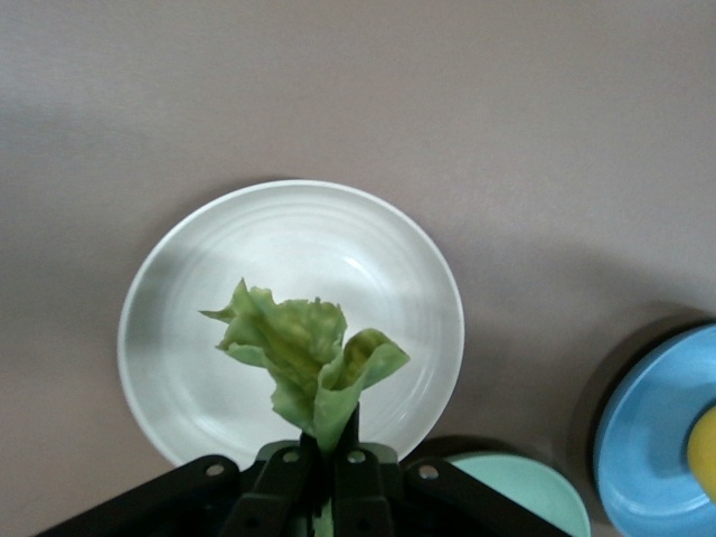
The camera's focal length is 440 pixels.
### What distance is the wrinkly green lettuce leaf at 305,358 from the camera at?
13.4 centimetres.

### What distance is the point at 152,241 from the camera at?
24.9 centimetres.

### What distance is the point at 308,187 from the camera at?
23.7 centimetres.

### What distance is the point at 226,123 from the camera at?
24.3 centimetres.

